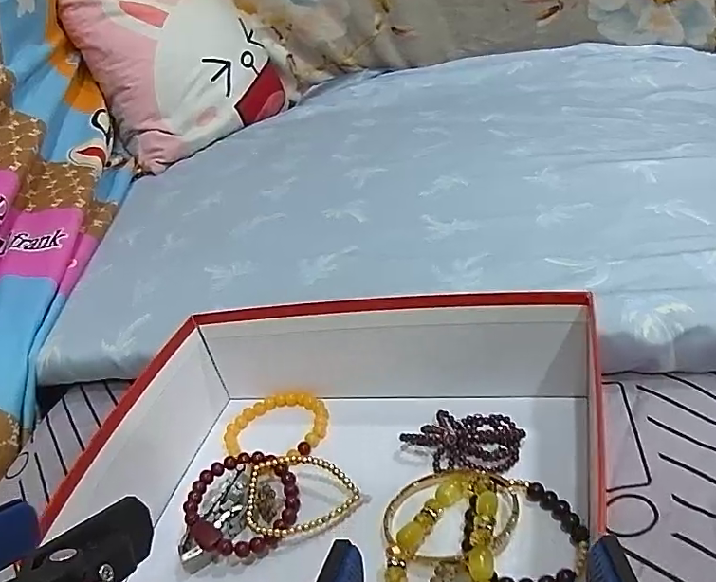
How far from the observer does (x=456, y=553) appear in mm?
227

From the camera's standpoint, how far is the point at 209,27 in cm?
90.0

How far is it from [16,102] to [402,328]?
67.2cm

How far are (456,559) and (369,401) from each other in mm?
127

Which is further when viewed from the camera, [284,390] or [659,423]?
[284,390]

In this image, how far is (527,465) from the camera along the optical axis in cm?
26.1

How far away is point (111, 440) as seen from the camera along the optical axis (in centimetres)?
26.9

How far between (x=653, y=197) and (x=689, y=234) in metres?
0.071

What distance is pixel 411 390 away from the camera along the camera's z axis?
32.1 cm

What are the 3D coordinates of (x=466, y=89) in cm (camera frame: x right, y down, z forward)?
(15.1, -31.2, 85.3)

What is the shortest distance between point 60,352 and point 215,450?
0.186 meters

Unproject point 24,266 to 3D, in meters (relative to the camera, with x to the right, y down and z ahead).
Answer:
(-0.330, -0.040, 0.515)

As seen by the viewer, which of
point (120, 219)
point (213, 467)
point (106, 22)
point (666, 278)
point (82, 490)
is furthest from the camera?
point (106, 22)

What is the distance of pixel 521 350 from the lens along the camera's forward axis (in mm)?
290

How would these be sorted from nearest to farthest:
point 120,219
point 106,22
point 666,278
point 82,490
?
1. point 82,490
2. point 666,278
3. point 120,219
4. point 106,22

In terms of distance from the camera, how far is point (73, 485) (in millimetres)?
241

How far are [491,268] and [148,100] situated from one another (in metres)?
0.675

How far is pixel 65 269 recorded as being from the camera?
52.6 centimetres

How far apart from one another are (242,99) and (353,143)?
33.6 centimetres

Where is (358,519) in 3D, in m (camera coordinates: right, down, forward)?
(-0.002, 0.105, 0.258)

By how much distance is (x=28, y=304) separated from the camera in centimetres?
46.8

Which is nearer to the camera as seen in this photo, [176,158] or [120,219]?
[120,219]

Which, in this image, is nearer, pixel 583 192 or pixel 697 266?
pixel 697 266
